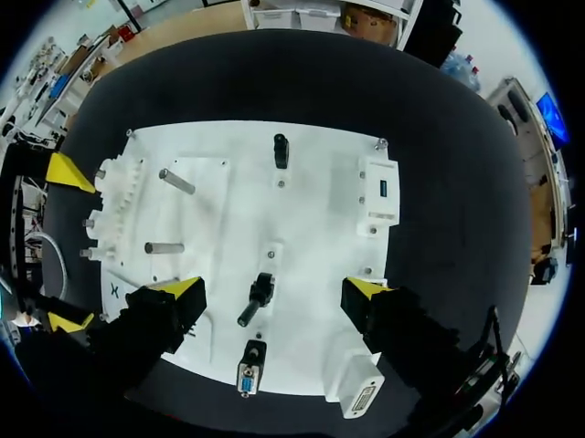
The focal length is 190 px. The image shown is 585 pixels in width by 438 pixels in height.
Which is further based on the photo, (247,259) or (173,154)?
(173,154)

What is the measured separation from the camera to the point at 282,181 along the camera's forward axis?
0.146m

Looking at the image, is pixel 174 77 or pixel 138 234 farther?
pixel 174 77

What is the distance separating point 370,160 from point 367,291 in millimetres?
91

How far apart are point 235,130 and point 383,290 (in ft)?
0.536

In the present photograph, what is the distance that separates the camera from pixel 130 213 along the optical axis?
151 mm

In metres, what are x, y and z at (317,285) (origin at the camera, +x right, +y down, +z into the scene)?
(0.025, 0.052, 0.132)

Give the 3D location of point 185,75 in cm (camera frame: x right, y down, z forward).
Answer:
(-13.2, -18.9, 18.7)

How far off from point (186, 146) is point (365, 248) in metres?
0.178

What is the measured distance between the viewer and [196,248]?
0.467ft

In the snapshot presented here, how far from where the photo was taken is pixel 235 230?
5.63 inches

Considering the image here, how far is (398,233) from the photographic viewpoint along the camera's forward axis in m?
0.139

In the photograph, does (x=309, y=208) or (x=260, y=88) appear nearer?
(x=309, y=208)

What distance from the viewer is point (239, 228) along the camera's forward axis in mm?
143

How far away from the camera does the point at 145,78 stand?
19.9cm

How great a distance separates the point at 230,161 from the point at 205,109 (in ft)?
0.264

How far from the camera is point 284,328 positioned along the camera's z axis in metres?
0.128

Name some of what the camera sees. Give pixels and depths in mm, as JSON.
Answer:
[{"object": "short black plug", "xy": [258, 296], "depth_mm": 107}, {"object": "socket block", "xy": [381, 192], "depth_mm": 120}]
